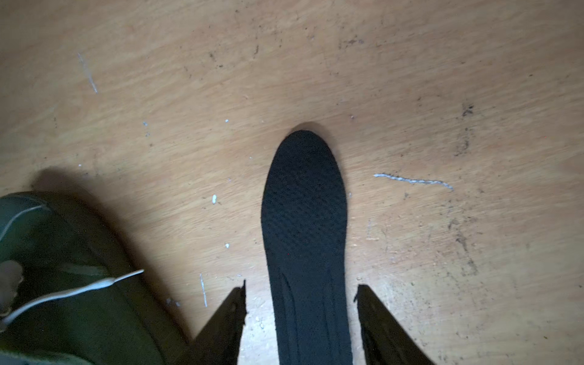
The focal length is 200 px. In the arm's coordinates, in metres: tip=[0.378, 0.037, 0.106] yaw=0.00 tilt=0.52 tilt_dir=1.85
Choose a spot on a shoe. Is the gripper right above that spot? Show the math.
Shoe: pixel (63, 268)
Spot straight below the gripper: (310, 244)
Offset right in the picture ≈ -0.205 m
Offset up in the picture ≈ -0.017 m
Picture right, in the arm's axes = (cos(yaw), sin(yaw)) = (cos(0.00), sin(0.00)) = (1.000, 0.000)
Picture up, in the arm's axes = (-sin(yaw), cos(yaw)) = (0.000, 1.000)
Move = offset right * picture right + offset up * picture up = -0.205 * (1.000, 0.000) + (-0.017) * (0.000, 1.000) = (-0.205, -0.017) m
Target = tip + move = (0.378, 0.037) + (-0.205, -0.017) = (0.173, 0.020) m
Distance to move = sqrt((-0.205)^2 + (-0.017)^2) = 0.206 m
Lined up (within 0.02 m)? 0.206 >= 0.02, so no
